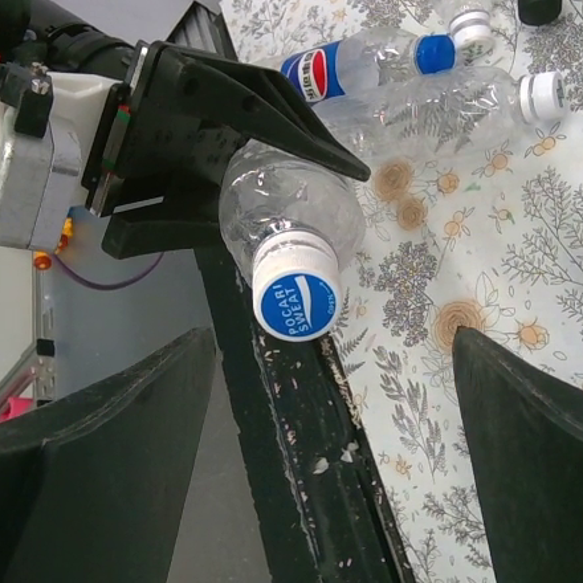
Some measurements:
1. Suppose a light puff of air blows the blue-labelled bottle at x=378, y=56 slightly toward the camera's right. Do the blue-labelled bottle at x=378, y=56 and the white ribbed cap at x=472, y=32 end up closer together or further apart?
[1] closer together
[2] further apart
[1]
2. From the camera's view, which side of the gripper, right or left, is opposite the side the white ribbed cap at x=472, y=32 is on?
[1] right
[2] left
[2]
